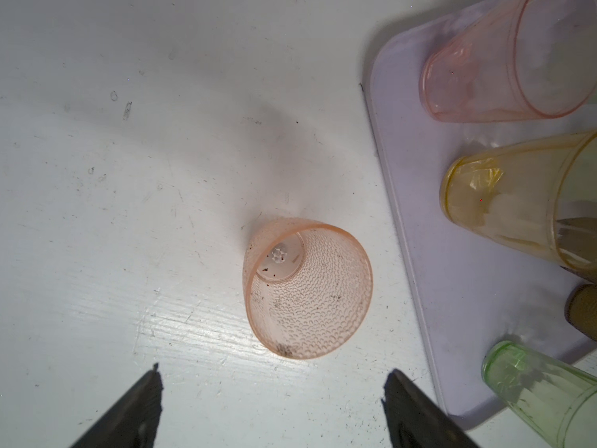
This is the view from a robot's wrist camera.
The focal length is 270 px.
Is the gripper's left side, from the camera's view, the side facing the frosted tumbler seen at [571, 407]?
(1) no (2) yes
1

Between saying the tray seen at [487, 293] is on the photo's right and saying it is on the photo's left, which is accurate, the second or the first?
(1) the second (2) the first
2

